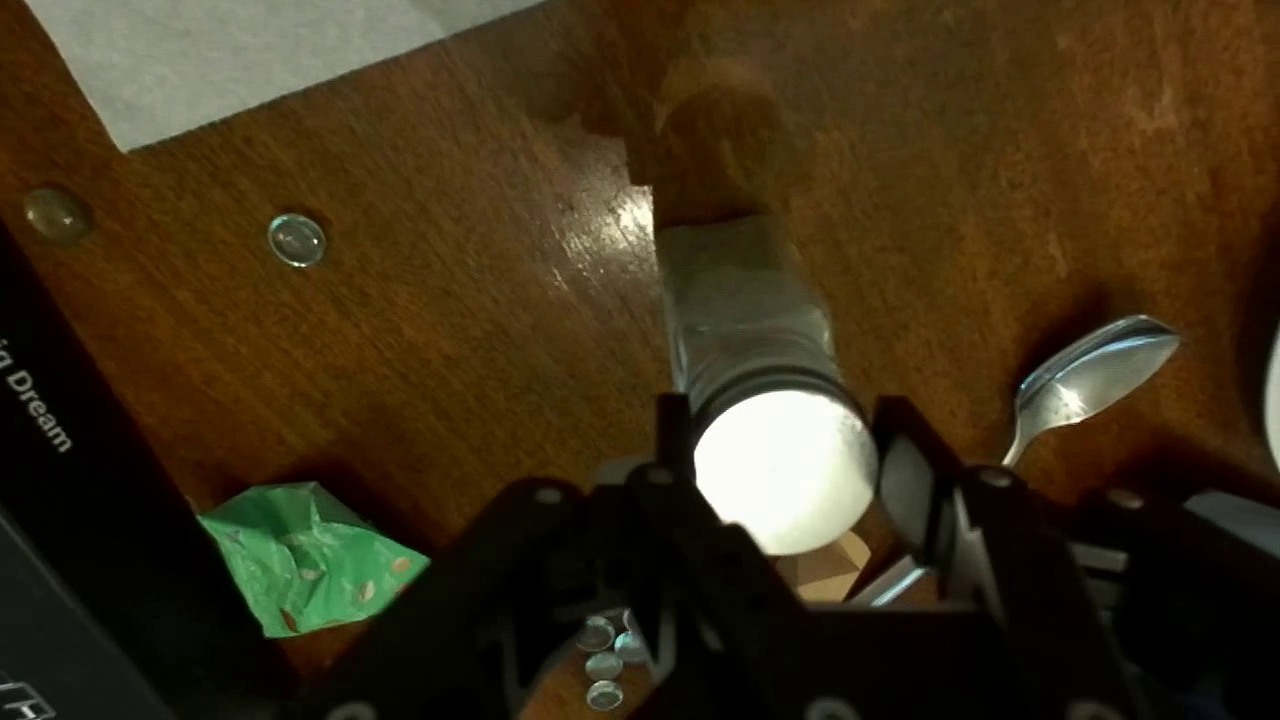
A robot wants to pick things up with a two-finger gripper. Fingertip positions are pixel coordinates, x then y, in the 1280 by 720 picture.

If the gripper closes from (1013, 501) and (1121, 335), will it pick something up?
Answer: No

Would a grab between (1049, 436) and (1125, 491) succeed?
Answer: No

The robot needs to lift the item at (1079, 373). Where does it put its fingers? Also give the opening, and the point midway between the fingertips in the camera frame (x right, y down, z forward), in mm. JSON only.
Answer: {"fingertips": [[989, 336], [1136, 406]], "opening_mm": 78, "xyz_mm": [166, 4, 290]}

